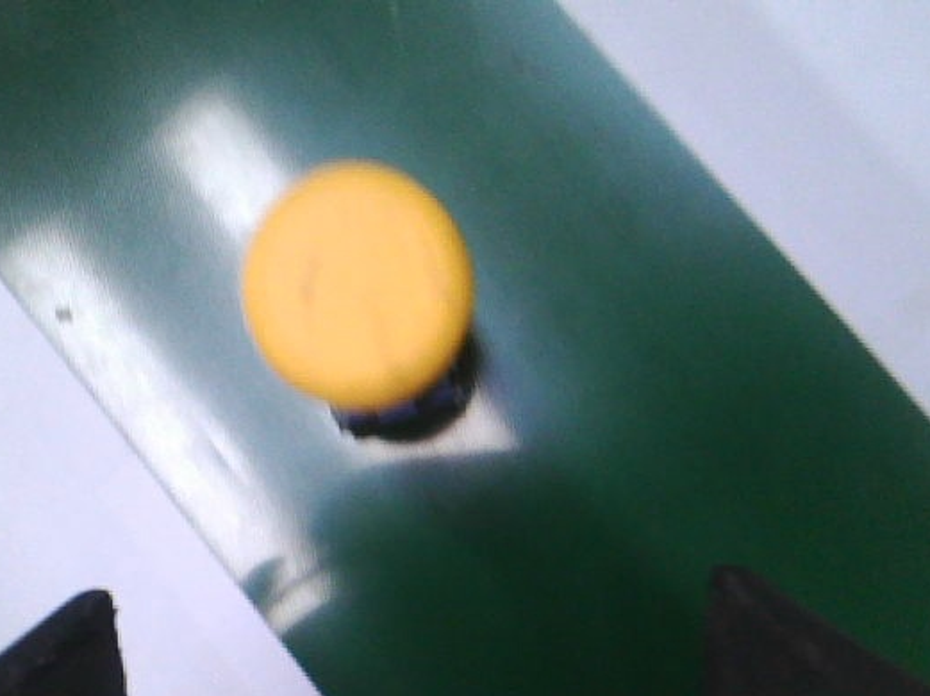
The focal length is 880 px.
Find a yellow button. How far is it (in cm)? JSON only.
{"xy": [359, 266], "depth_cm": 13.7}
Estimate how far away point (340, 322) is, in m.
0.14
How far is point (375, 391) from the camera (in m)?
0.14
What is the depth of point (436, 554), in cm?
20.9
